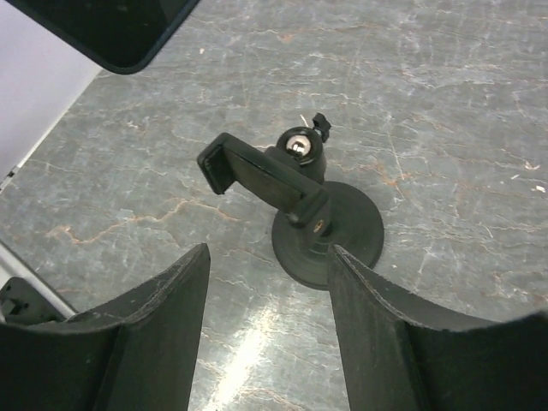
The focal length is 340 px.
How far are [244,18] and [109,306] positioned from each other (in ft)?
1.687

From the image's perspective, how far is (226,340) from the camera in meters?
0.330

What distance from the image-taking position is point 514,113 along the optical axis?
13.66 inches

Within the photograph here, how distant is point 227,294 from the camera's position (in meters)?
0.347

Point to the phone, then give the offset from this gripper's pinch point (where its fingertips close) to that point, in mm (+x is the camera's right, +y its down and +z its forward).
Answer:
[111,30], offset (-63, -92, -15)

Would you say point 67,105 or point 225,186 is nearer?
point 225,186

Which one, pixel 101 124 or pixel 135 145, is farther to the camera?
pixel 101 124

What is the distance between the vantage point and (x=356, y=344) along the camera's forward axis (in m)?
0.098

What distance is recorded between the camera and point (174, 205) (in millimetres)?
403

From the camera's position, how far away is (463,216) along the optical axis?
321 millimetres

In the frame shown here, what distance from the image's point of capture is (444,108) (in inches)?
14.46

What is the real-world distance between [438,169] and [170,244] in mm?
302

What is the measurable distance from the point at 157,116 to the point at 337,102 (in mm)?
245

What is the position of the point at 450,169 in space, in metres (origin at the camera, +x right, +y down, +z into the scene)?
(0.183, -0.038, 0.341)

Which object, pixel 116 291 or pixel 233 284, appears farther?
pixel 116 291

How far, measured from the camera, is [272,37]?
1.535 feet

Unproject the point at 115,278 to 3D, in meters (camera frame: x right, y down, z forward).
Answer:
(-0.182, 0.084, 0.385)

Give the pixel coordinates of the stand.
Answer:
(330,235)

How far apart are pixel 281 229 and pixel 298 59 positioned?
240 millimetres
